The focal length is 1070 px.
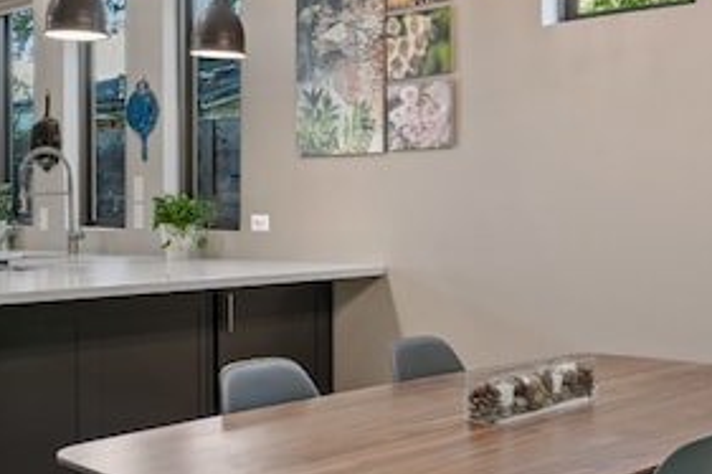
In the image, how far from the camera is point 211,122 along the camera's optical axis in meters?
5.36

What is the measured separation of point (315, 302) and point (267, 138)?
858mm

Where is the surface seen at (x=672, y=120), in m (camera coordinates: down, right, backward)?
(-0.38, 1.02, -3.40)

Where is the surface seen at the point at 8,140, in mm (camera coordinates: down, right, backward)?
(-593, -2119, -6754)

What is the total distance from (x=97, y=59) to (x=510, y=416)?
14.3 feet

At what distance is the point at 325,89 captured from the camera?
15.1 ft

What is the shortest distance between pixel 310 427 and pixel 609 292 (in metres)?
1.66

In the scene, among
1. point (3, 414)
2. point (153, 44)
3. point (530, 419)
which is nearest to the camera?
point (530, 419)

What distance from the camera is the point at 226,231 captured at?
517 centimetres

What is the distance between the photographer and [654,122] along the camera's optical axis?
136 inches

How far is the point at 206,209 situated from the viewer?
5.04m

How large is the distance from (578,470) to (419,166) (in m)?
2.47

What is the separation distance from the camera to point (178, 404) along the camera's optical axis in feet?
13.2

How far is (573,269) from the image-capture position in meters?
3.70

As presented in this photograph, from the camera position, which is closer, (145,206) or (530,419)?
(530,419)

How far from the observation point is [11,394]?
11.6 feet

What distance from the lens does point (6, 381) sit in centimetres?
353

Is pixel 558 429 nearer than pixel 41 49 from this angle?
Yes

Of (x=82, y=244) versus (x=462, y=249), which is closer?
(x=462, y=249)

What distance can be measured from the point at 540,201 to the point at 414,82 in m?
0.78

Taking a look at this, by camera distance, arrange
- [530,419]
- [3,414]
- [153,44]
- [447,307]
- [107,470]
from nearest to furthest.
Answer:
1. [107,470]
2. [530,419]
3. [3,414]
4. [447,307]
5. [153,44]

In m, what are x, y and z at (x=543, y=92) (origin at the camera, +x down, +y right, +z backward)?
(-0.51, 0.67, -3.78)

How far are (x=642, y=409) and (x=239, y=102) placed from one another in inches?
124
